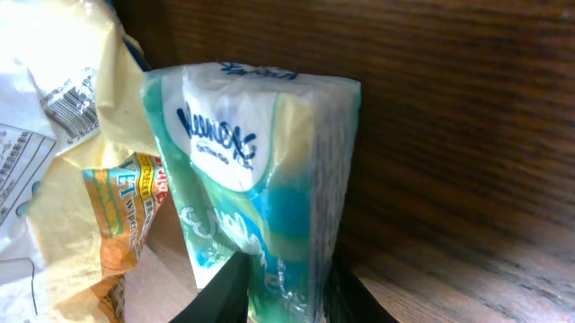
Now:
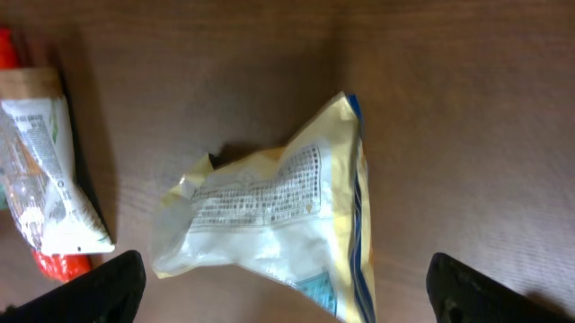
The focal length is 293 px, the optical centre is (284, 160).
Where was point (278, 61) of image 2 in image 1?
out of view
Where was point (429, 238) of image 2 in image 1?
out of view
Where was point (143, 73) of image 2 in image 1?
out of view
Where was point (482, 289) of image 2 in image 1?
on the gripper
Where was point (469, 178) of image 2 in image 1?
out of view
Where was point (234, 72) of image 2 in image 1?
out of view
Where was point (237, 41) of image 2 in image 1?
out of view
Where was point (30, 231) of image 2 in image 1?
out of view
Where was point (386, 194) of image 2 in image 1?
out of view
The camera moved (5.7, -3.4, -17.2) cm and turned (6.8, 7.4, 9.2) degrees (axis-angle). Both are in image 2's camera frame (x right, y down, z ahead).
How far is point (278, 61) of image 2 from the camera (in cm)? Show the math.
Match in image 1: out of view, so can't triangulate
Depth ≈ 19.8 cm
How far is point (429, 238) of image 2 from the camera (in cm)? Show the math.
Match in image 1: out of view, so can't triangulate
Depth ≈ 19.2 cm
